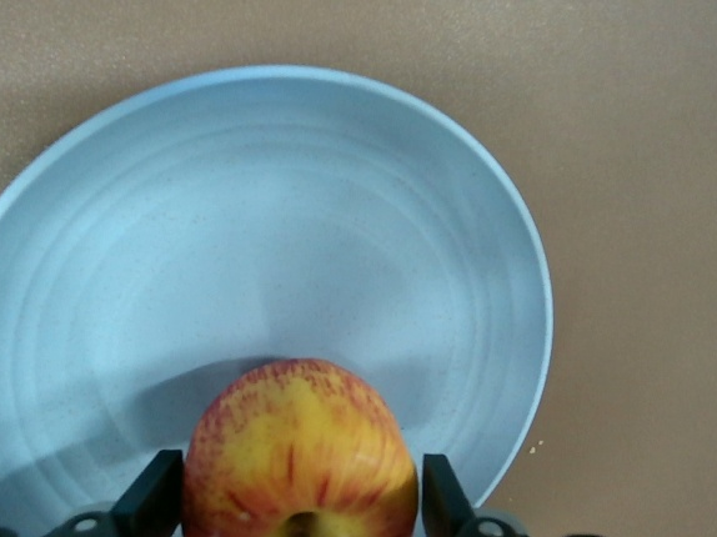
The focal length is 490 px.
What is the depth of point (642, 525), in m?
0.296
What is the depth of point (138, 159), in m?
0.138
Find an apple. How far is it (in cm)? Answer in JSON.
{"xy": [300, 481], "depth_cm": 12.3}
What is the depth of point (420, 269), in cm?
18.4
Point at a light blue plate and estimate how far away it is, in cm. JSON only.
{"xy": [236, 219], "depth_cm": 15.9}
